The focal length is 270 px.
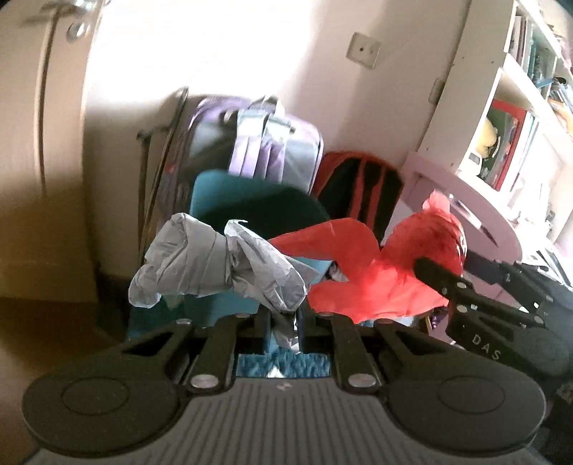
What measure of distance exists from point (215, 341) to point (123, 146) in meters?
0.757

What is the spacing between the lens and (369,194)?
2.387 ft

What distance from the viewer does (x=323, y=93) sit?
2.088ft

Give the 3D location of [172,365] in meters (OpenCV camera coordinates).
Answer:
(-0.034, 0.039, 0.070)

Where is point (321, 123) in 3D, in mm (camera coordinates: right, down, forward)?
(103, -317, 683)

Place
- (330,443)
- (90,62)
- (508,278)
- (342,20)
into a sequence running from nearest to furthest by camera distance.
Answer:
(330,443), (508,278), (90,62), (342,20)

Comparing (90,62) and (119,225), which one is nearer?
(90,62)

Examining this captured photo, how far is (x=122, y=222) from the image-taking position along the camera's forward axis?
76.5 centimetres

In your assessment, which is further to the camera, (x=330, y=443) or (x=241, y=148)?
(x=241, y=148)

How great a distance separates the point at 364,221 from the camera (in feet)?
2.443

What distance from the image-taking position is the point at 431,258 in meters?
0.183

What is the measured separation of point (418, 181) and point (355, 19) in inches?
19.97

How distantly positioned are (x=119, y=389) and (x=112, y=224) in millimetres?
889

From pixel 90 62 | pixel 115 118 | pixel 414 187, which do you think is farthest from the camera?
pixel 414 187

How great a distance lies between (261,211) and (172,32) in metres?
0.522

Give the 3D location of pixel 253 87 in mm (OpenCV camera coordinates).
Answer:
(-78, -388, 606)

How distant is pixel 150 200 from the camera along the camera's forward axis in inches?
25.99

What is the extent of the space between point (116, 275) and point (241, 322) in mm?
1014

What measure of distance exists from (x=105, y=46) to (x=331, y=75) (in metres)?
0.620

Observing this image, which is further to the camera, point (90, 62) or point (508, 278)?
point (90, 62)

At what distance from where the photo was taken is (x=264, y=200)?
0.527 metres

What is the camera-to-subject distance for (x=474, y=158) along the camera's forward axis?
0.572 meters

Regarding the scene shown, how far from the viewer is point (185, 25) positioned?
1.562ft
